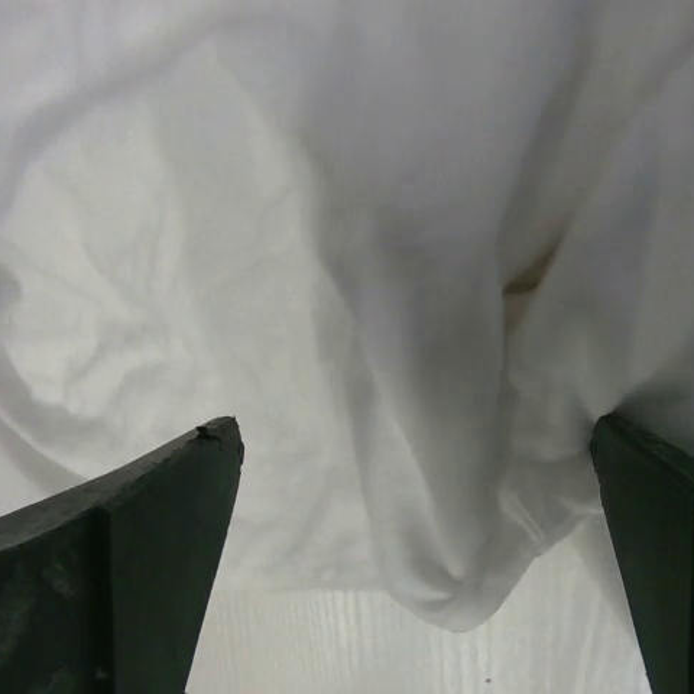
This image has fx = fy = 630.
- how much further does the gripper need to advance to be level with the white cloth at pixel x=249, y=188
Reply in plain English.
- Approx. 75 millimetres.
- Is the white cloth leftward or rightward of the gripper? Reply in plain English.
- It's left for the white cloth.
